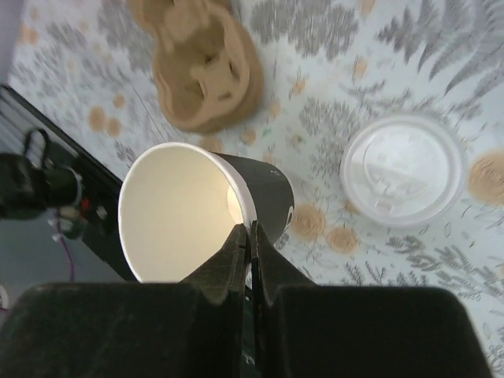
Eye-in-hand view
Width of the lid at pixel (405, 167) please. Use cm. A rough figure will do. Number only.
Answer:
9
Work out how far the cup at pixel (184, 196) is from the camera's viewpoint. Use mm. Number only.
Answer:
204
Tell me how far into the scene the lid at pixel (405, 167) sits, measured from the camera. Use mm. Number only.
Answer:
250
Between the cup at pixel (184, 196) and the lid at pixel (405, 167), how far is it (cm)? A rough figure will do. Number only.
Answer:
18
